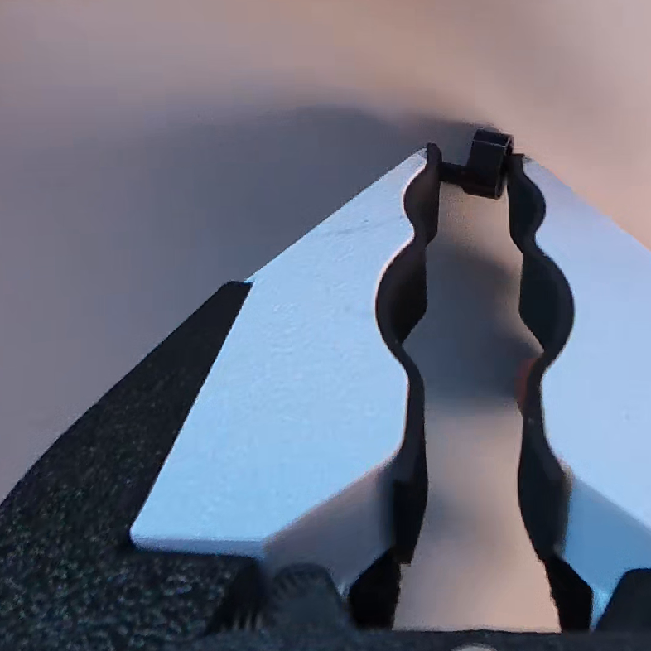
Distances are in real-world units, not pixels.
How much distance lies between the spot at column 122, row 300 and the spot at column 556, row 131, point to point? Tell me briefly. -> About 11.6cm, straight-line.
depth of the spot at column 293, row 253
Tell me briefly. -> About 10.6cm.
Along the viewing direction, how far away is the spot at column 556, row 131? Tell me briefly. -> Roughly 14.2cm.
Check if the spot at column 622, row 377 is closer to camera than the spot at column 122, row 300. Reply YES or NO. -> YES.
